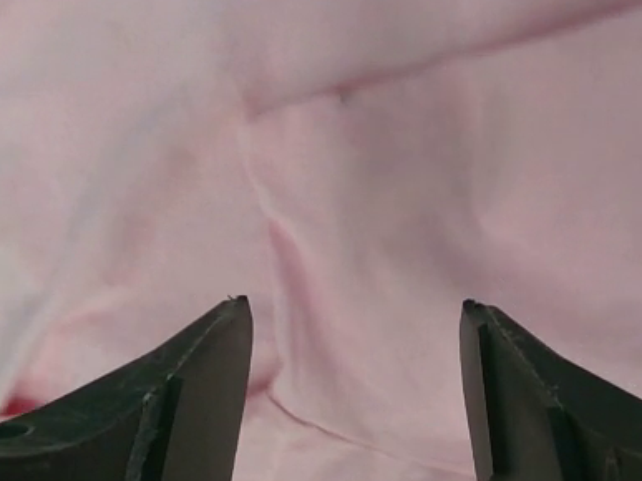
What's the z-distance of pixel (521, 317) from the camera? 8.8 inches
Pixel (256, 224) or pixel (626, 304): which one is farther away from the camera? Pixel (256, 224)
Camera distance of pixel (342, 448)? 10.0 inches
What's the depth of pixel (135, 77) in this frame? 9.8 inches
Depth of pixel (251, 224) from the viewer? 9.7 inches
